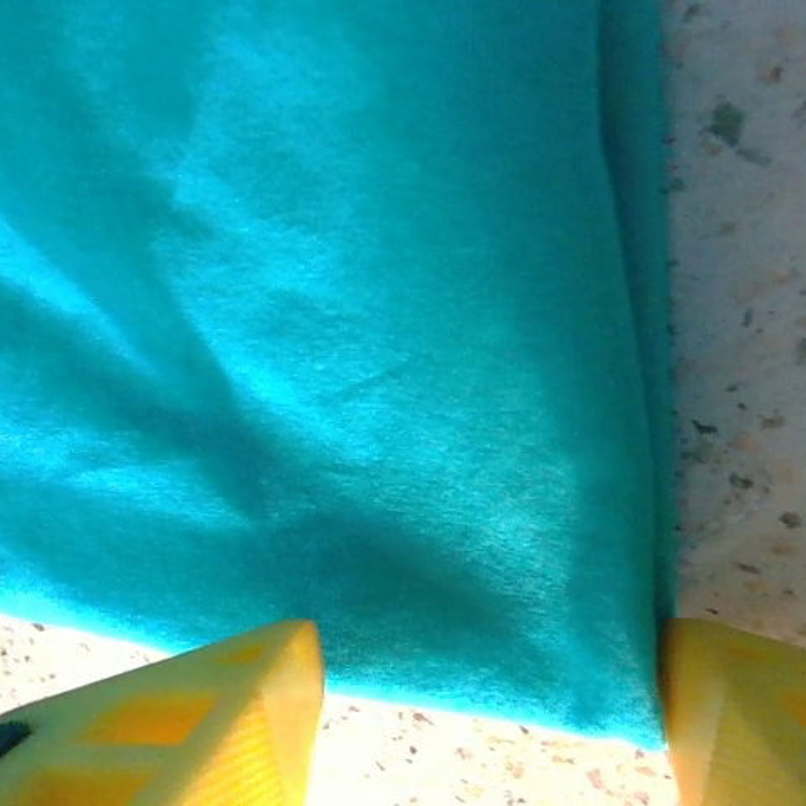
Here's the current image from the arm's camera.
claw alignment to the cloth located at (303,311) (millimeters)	26 to the left / 44 up
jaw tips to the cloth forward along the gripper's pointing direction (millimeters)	19
